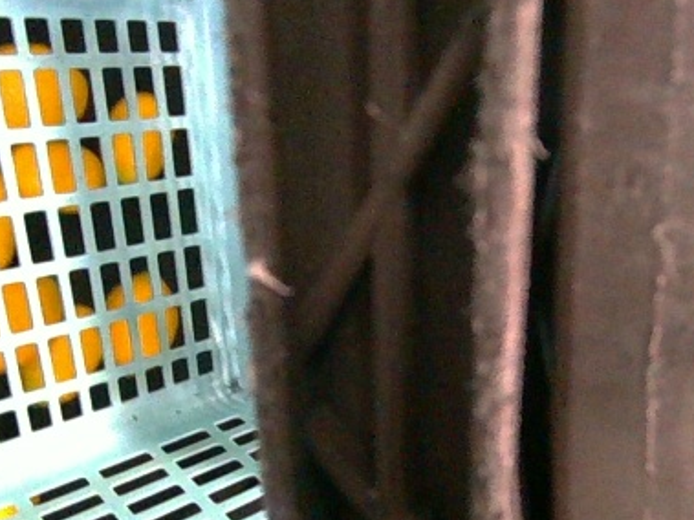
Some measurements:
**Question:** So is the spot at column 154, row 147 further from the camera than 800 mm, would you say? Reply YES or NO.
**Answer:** NO

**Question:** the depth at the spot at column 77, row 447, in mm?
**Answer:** 342 mm

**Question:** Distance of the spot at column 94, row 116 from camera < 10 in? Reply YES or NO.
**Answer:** NO

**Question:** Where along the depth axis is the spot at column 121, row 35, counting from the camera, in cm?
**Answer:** 32.5 cm

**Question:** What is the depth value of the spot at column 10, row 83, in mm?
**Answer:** 303 mm

